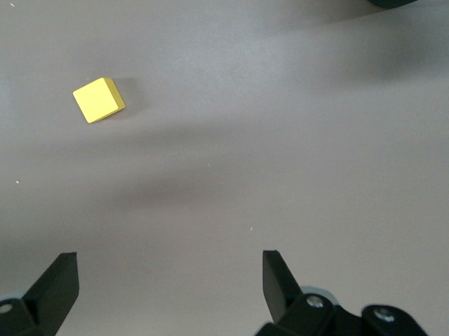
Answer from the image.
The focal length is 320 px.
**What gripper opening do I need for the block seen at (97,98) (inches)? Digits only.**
2

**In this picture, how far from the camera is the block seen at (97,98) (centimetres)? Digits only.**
44

